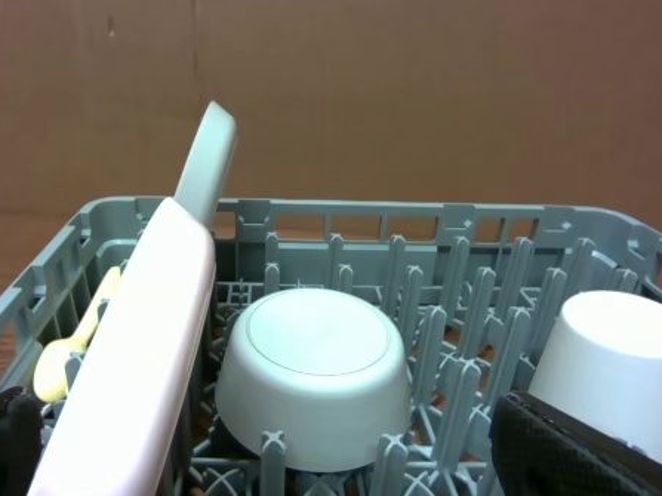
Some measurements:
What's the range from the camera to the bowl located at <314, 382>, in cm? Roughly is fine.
24 cm.
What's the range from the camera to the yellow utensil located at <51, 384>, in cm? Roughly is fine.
31 cm.
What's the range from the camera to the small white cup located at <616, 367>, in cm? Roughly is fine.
23 cm.
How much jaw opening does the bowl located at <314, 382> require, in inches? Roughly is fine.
4 in.
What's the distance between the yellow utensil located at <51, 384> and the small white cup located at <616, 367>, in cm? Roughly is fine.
32 cm.
